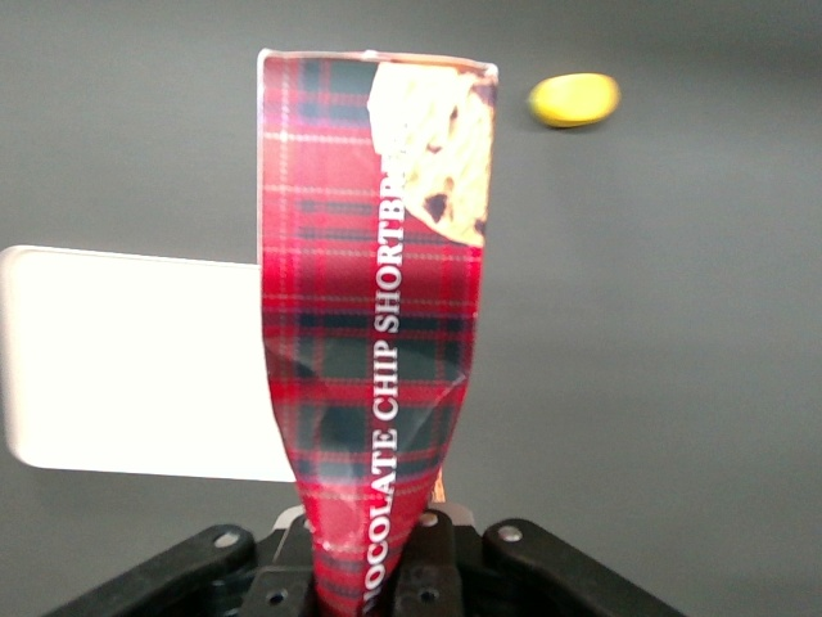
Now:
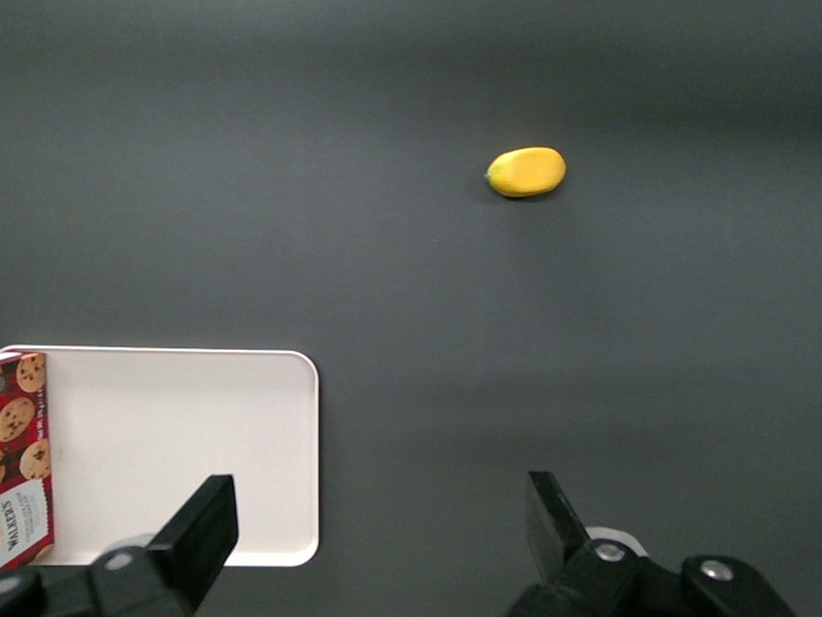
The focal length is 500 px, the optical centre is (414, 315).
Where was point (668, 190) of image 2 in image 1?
[717, 131]
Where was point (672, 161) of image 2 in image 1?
[725, 99]
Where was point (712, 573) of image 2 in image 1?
on the gripper
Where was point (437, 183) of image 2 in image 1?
hidden
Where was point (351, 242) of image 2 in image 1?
hidden
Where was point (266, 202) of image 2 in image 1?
hidden
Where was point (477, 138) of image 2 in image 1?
[523, 58]
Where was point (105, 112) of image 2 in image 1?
out of view
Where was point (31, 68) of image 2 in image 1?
out of view
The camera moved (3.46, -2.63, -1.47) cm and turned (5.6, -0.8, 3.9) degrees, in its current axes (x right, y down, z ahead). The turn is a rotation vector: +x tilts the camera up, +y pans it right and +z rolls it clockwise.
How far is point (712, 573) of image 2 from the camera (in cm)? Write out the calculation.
Match in image 1: it moves with the camera, so can't triangulate
Depth by eye ≈ 9.3 cm
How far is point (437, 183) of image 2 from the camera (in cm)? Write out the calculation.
Match in image 1: hidden, so can't triangulate
Depth by eye ≈ 55.7 cm
